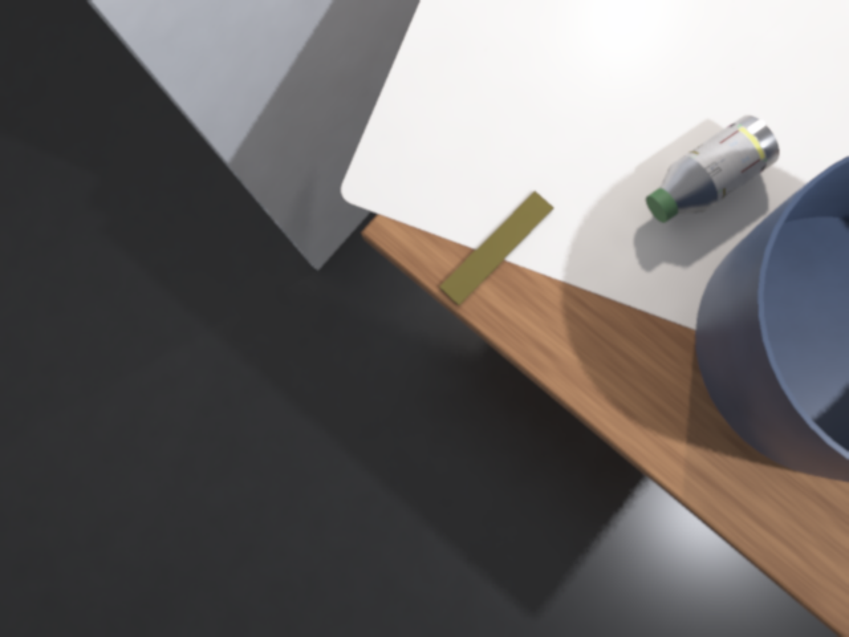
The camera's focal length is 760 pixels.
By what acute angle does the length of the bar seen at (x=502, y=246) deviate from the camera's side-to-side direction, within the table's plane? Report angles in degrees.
Roughly 46°
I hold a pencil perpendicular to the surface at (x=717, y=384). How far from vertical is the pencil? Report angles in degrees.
Roughly 87°
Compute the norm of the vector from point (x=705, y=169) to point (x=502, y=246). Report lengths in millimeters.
Roughly 194 mm
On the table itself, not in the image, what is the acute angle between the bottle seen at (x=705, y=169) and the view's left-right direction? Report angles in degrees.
Roughly 34°
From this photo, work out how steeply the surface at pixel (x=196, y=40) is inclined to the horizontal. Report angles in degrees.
Roughly 90°
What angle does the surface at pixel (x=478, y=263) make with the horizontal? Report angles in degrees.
Roughly 0°
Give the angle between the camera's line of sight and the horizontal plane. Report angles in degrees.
Roughly 80°
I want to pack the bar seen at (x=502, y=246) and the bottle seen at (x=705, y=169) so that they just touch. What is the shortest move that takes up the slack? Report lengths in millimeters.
Roughly 84 mm
